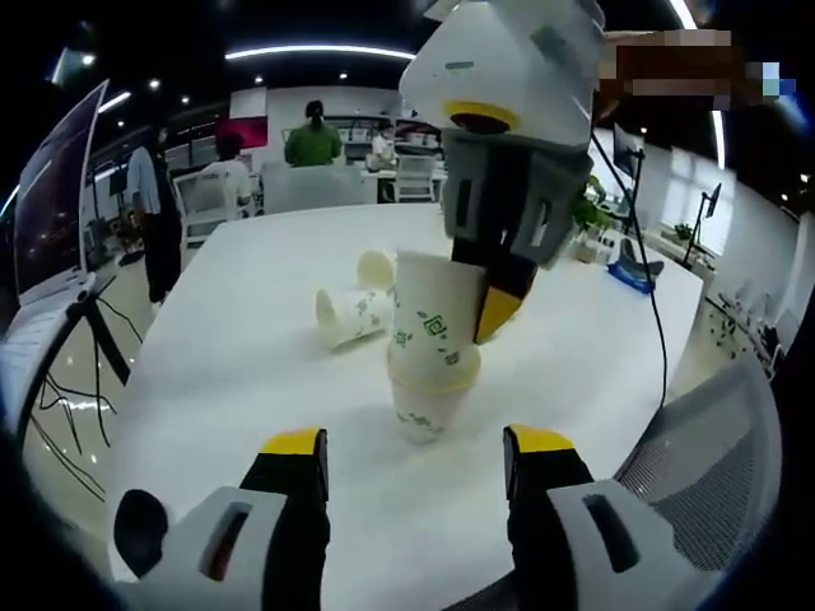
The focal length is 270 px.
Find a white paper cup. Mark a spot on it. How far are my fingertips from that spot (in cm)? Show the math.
Where the fingertips would meet: pixel (408, 409), depth: about 12.4 cm
White paper cup: pixel (439, 292), depth: about 15.2 cm
Ahead = object depth - fingertip depth = 15.2 - 12.4 = 2.8 cm
Right of the fingertips: about 1.7 cm
Down from the fingertips: about -5.8 cm
Distance = sqrt(ahead^2 + right^2 + down^2) = sqrt(2.8^2 + 1.7^2 + (-5.8)^2) = 6.7 cm
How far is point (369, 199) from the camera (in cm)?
275.8
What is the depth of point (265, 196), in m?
0.911
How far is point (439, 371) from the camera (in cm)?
17.2
